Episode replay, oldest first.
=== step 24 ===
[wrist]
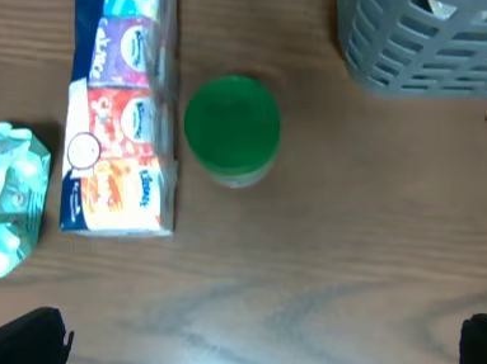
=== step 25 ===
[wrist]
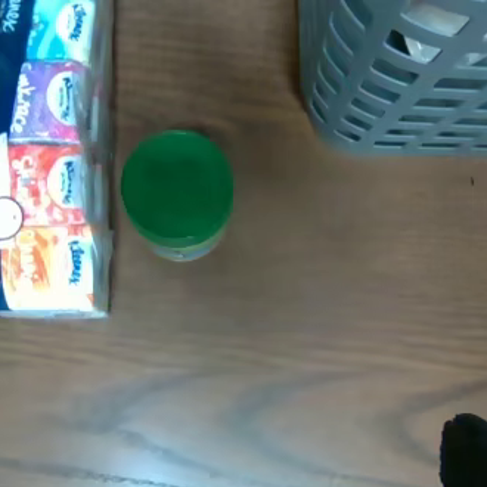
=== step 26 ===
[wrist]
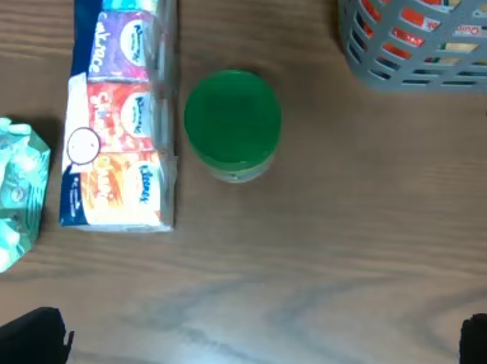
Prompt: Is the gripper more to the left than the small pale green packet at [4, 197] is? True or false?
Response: false

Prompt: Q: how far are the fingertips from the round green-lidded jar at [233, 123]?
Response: 19.7 centimetres

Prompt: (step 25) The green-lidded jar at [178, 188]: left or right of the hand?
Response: left

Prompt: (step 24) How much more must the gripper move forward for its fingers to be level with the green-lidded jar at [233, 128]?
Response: 19.6 centimetres

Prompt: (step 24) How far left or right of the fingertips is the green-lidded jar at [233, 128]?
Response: 2.0 centimetres to the left

